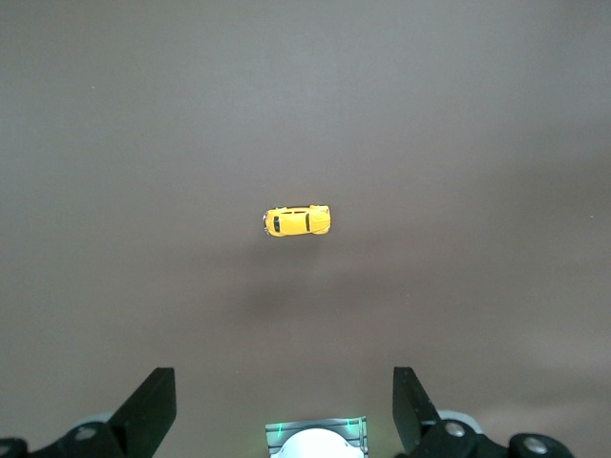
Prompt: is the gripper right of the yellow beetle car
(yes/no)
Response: Yes

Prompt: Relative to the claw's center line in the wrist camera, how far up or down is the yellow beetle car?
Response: Up by 1.7 in

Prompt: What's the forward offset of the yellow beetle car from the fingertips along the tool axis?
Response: Approximately 17.0 in

